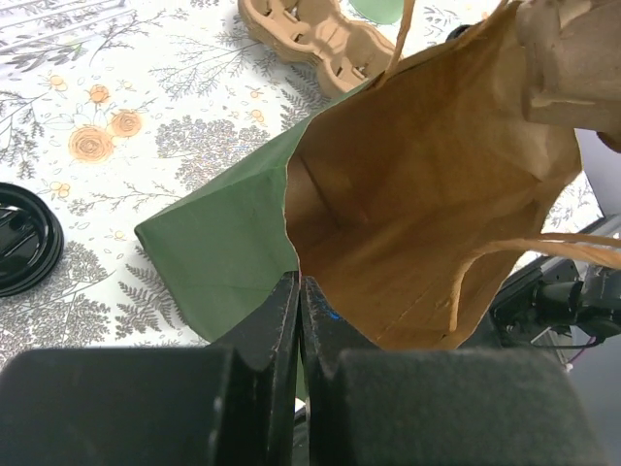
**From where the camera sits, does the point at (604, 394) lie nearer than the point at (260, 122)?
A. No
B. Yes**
A

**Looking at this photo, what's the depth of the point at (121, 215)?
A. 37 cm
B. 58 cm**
A

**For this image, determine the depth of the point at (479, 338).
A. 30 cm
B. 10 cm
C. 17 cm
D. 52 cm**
D

